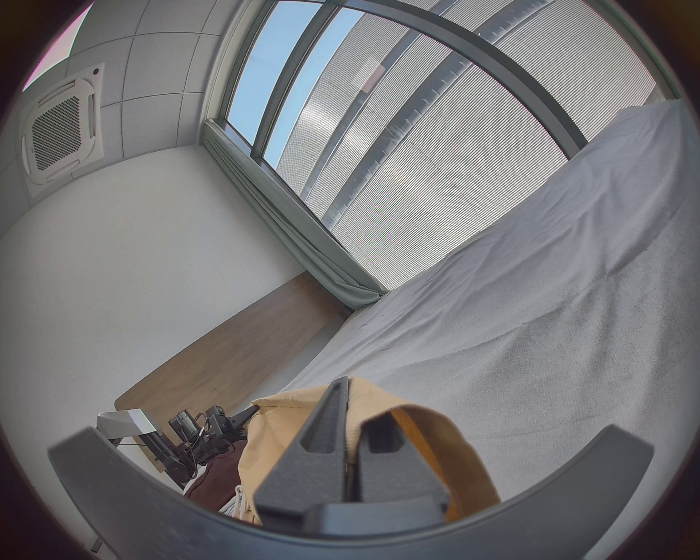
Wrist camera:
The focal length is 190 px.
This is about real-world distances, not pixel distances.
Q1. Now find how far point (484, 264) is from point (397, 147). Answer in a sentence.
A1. The distance from point (397, 147) to point (484, 264) is 77.3 centimetres.

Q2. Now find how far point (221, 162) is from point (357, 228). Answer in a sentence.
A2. The distance from point (357, 228) to point (221, 162) is 147.0 centimetres.

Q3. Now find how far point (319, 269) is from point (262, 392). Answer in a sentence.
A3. The distance from point (262, 392) to point (319, 269) is 80.6 centimetres.

